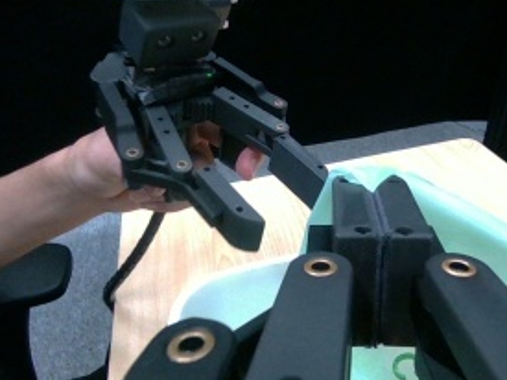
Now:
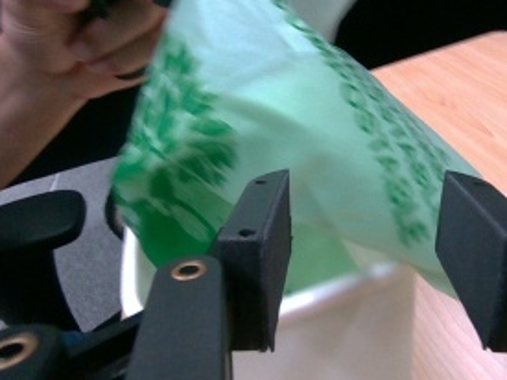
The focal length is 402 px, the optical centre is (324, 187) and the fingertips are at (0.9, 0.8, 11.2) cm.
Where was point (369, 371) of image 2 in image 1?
out of view
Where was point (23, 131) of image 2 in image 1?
[49, 228]
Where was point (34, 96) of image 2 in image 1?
[71, 208]
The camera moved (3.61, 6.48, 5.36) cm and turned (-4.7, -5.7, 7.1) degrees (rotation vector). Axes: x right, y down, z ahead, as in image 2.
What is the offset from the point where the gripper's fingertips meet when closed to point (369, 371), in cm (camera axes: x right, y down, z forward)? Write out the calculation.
In image 1: out of view, so can't triangulate
Estimated depth ≈ 21.5 cm
Right of the camera = (x - centre x) × depth / focal length = (369 - 324) × 21.5 / 402 = 2.4 cm
Down from the camera = (y - centre y) × depth / focal length = (371 - 187) × 21.5 / 402 = 9.8 cm
From the fingertips = (right, down, depth) - fingertips = (2.4, 9.8, 21.5) - (0.9, 0.8, 11.2) = (1.5, 9.0, 10.3) cm
Between the fingers? no
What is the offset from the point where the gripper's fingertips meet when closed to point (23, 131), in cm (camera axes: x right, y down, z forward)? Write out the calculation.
In image 1: (49, 228)
Lens distortion: small
Corrected for the turn = (49, 228) rotated by (4.7, 5.7, -7.1) degrees = (110, 223)
Parallax in y = 223 - 131 = 92 px
Pixels from centre = 223 - 187 = 36 px
Depth = (focal length × move down - pixels from centre × move ahead) / parallax = (402 × 6.48 - 36 × 5.36) / 92 = (2604.96 - 192.96) / 92 = 2412 / 92 = 26.2 cm
Right of the camera ≈ -19.9 cm
Down from the camera ≈ -3.7 cm
From the fingertips = (right, down, depth) - fingertips = (-19.9, -3.7, 26.2) - (0.9, 0.8, 11.2) = (-20.8, -4.5, 15.0) cm
Between the fingers? no
